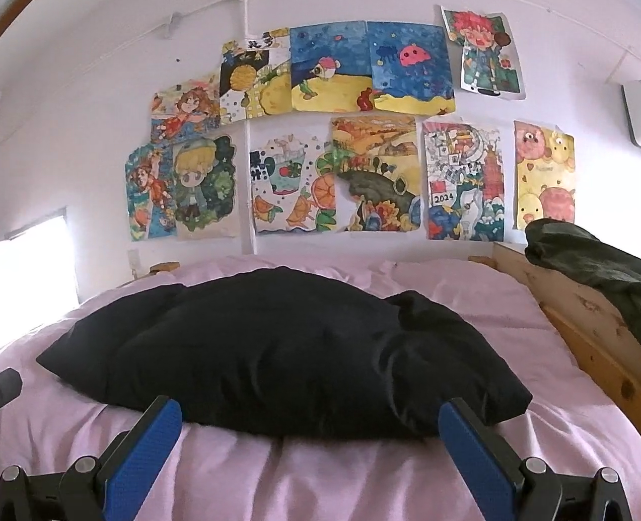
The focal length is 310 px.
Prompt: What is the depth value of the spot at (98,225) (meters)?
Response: Roughly 1.092 m from the viewpoint.

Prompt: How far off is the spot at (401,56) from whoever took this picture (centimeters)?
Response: It's roughly 80.7 cm from the lens.

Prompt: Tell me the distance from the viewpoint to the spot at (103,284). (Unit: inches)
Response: The camera is 45.0 in from the spot at (103,284).

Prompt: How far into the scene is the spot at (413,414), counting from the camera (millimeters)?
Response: About 194 mm from the camera.

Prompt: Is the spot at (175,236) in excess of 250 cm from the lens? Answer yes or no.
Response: no

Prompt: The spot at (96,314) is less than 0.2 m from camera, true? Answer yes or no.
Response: no

